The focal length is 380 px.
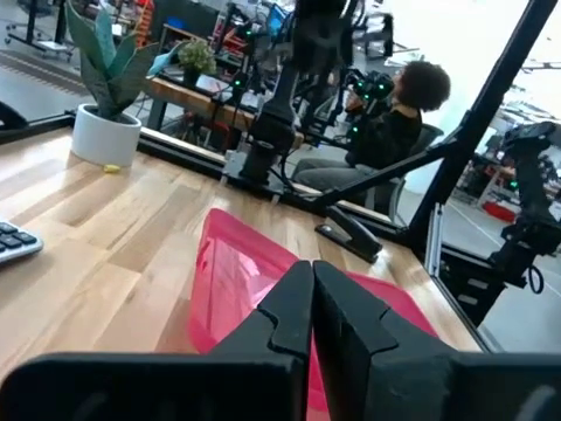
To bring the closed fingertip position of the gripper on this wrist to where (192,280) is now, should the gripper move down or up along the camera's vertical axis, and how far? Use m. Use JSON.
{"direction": "down", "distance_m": 0.060}

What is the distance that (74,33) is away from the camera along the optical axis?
552 mm

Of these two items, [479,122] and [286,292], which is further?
[479,122]

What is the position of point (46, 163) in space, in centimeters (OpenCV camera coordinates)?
(-35.0, -7.1, 56.3)

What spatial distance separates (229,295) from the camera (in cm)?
41.6

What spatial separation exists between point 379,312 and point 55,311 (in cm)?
32.8

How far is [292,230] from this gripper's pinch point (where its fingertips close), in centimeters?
56.9

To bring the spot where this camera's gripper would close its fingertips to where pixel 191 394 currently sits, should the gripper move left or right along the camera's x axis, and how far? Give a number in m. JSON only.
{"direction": "left", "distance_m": 0.019}

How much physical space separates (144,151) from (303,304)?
0.753m

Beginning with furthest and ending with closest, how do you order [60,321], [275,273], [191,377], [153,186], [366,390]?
[153,186], [275,273], [60,321], [366,390], [191,377]

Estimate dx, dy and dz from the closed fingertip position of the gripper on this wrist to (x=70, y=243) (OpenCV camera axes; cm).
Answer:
(-23.8, 1.6, 29.8)

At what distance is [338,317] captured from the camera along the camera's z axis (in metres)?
0.077

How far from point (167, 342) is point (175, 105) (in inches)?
64.02

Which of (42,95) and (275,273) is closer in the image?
(275,273)

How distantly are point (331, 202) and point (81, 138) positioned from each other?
1.562 feet

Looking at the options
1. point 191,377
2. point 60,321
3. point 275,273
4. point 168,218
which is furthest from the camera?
point 168,218

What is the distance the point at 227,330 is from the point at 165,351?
6.5cm

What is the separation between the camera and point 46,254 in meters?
0.377

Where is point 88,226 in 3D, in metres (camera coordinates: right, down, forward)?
(-0.230, 0.019, 0.451)

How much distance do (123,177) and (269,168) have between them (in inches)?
11.21

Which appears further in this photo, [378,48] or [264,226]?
[264,226]

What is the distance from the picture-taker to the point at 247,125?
180.4 centimetres

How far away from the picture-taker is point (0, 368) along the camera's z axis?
0.832 ft

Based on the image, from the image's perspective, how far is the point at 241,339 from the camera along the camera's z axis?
0.062m

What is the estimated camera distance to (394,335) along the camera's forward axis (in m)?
0.063

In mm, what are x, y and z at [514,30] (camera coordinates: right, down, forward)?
(426, -327, 681)

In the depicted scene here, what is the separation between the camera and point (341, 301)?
3.06 inches
